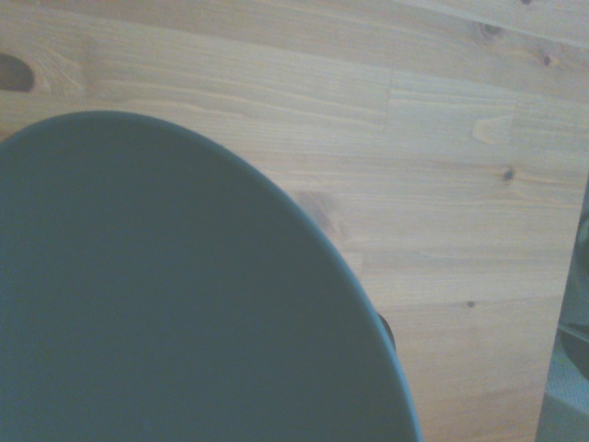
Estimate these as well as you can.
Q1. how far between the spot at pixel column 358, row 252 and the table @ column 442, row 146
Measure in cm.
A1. 11.1cm

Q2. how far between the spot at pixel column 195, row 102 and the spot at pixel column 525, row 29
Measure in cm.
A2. 29.3cm

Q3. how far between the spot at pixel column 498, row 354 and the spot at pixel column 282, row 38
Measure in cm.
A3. 35.8cm

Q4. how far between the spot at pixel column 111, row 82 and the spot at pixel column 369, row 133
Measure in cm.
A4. 18.6cm

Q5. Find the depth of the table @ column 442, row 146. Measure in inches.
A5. 17.8in

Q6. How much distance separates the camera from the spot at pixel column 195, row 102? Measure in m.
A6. 0.350m

